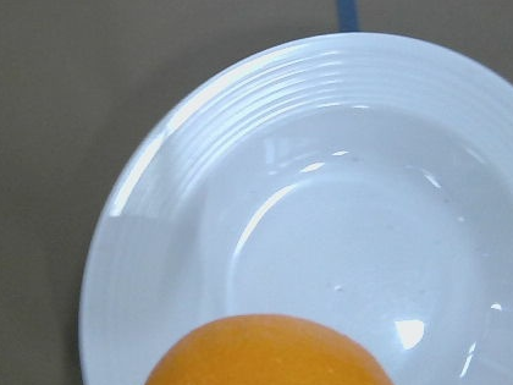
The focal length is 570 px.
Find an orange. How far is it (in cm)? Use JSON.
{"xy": [244, 370], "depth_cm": 14.6}
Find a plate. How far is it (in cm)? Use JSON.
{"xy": [367, 185], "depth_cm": 26.0}
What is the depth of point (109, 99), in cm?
26.0
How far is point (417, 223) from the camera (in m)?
0.263
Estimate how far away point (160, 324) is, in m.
0.228
